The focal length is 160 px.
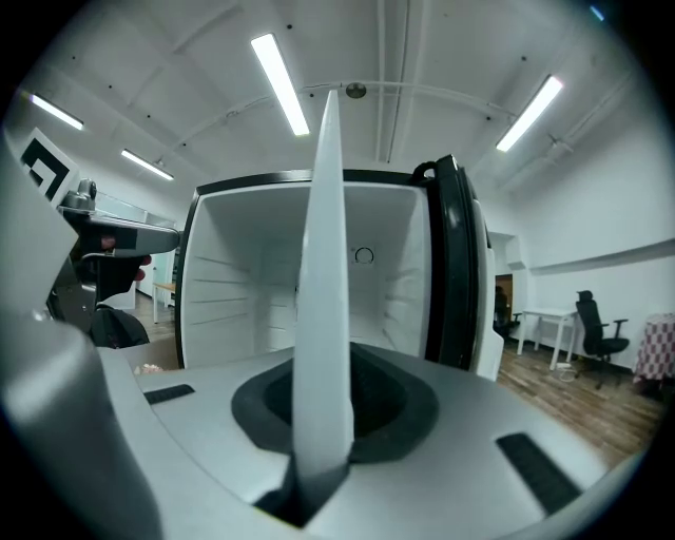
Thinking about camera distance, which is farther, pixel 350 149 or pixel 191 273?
pixel 350 149

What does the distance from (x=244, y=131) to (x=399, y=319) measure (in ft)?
11.62

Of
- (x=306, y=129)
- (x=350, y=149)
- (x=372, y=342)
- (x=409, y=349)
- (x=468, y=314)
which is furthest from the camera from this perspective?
(x=350, y=149)

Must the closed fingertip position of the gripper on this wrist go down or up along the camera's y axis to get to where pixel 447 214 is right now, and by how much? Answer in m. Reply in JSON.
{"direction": "up", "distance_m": 0.113}

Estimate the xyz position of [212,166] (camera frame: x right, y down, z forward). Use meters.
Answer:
(-2.986, -2.376, 2.773)

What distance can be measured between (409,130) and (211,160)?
4041 mm

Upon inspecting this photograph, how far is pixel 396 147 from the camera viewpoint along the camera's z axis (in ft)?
7.23

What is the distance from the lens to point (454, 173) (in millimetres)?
147

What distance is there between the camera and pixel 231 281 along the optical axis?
314 mm

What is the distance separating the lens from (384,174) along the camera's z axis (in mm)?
198

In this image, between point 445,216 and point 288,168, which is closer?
point 445,216

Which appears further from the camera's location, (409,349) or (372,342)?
(372,342)

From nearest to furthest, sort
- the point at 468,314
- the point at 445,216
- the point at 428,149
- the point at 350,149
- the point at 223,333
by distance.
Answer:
the point at 468,314
the point at 445,216
the point at 223,333
the point at 428,149
the point at 350,149

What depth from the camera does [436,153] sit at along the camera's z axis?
2.20 meters

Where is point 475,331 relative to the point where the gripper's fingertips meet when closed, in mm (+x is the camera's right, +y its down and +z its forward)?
(145, 13, 21)

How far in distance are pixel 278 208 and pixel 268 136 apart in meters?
3.20

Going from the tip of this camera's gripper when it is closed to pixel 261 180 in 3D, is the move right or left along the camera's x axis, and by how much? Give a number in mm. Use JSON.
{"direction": "left", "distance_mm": 113}

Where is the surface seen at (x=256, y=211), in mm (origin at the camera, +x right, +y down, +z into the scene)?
(-155, -104, 269)

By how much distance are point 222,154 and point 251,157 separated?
68.3 cm

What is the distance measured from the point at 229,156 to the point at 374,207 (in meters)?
4.05

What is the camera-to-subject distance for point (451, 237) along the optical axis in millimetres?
153

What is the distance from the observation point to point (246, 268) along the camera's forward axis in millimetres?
365

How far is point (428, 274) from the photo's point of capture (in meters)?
0.18

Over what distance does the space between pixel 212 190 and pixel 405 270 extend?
0.35 metres

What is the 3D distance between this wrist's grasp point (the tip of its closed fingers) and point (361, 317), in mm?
283

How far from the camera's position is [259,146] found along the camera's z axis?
2.43 meters

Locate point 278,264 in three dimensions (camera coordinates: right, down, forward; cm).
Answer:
(-15.9, -0.8, 40.0)
